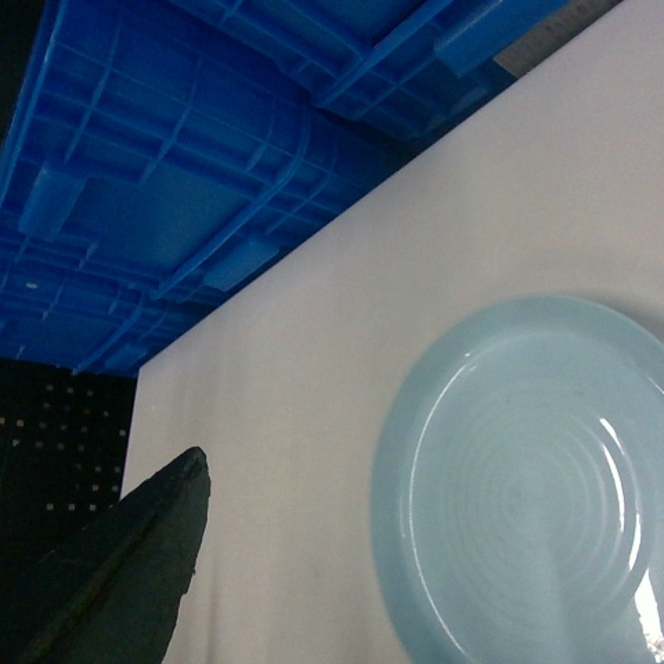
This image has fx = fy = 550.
(1) Is the gripper going to be short of the crate at column 407, row 68 even after moving 0.2 m in the direction it points? Return a boolean.
Solution: true
(2) Vertically, in the tool's frame, how far is it from the tool tip's line to the crate at column 407, row 68? Tell me briefly.
Solution: 0.047 m up relative to the gripper axis.
(3) What lateral correction lines the TCP up with the crate at column 407, row 68? Tell me briefly.
Solution: Looks like 0.002 m to the left.
